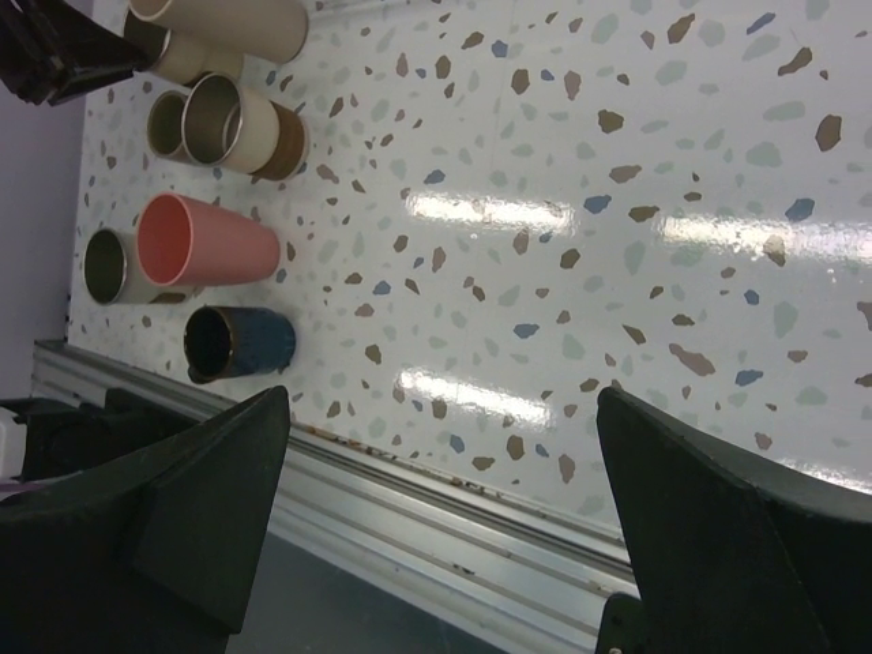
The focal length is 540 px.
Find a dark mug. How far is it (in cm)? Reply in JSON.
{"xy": [232, 341], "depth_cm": 43.7}
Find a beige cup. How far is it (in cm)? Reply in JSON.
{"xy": [220, 130], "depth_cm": 48.4}
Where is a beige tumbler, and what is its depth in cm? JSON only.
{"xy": [262, 27], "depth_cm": 45.8}
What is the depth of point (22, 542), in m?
0.059
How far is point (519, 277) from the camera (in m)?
0.401
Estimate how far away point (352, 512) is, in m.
0.477
